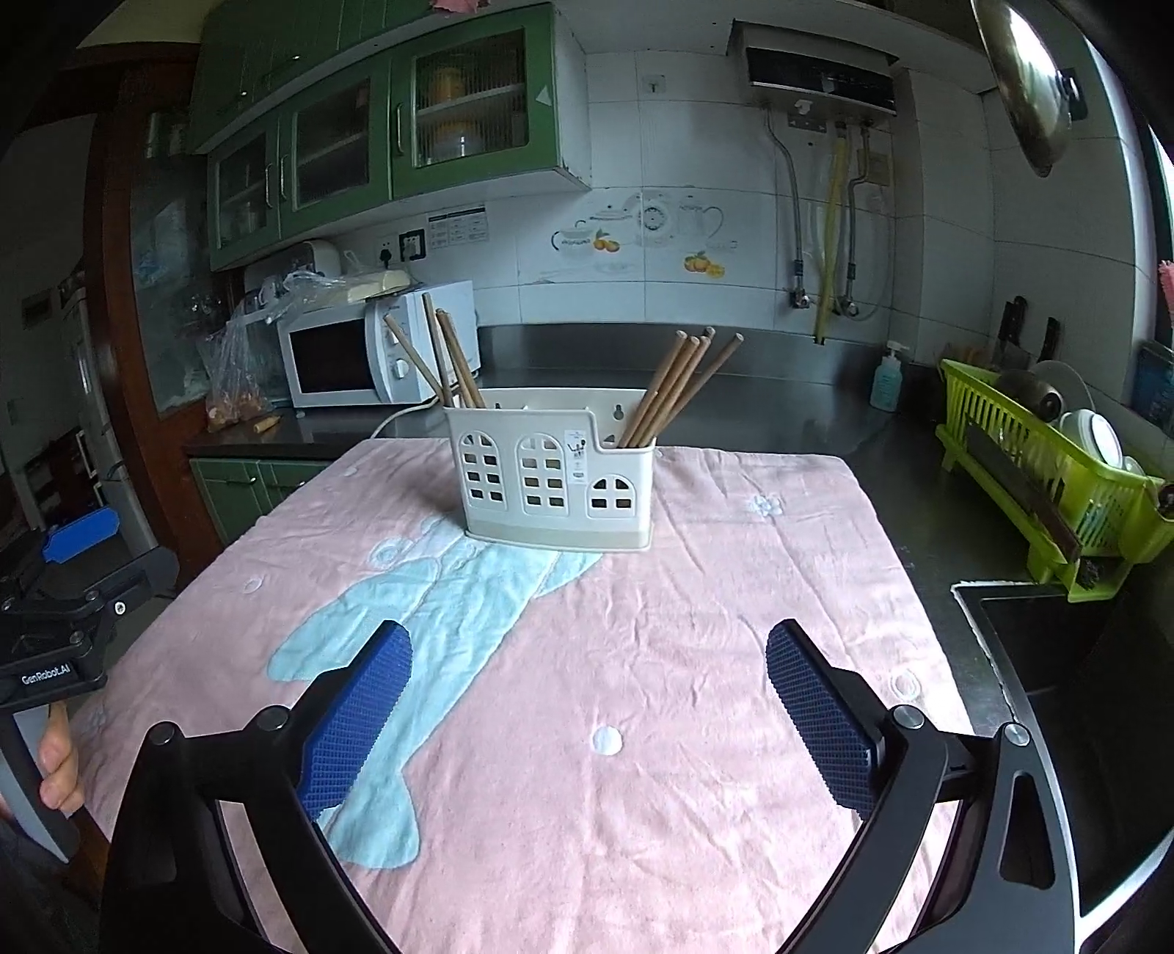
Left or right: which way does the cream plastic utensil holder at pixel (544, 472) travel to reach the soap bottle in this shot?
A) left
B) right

B

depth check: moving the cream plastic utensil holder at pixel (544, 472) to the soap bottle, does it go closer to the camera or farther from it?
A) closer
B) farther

B

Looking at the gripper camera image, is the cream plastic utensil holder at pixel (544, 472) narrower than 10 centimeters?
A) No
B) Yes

A

